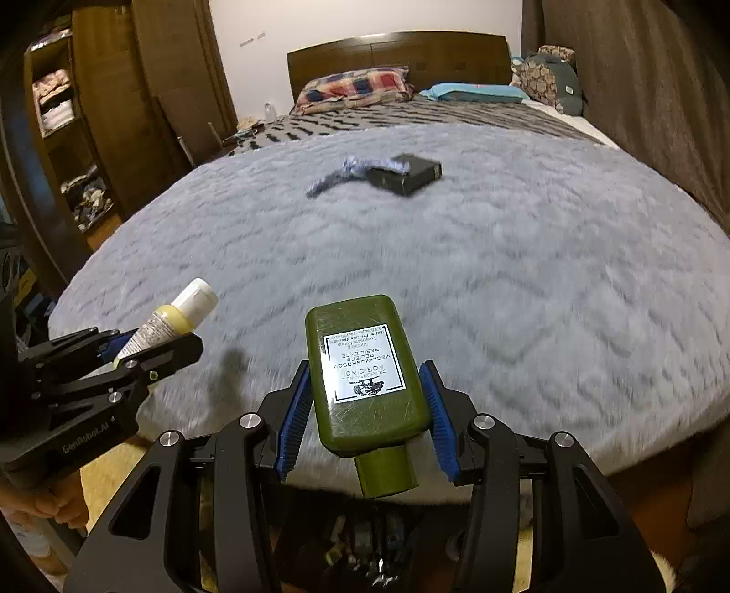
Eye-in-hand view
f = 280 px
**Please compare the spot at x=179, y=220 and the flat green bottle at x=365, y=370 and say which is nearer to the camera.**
The flat green bottle at x=365, y=370

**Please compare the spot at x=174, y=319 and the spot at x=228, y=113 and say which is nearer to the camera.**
The spot at x=174, y=319

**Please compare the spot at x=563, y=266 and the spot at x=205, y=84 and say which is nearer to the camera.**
The spot at x=563, y=266

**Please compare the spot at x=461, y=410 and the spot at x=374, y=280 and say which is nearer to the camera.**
The spot at x=461, y=410

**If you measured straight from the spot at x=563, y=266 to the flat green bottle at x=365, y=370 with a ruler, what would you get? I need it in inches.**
7.4 in

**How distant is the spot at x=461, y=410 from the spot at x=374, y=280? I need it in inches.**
5.5 in

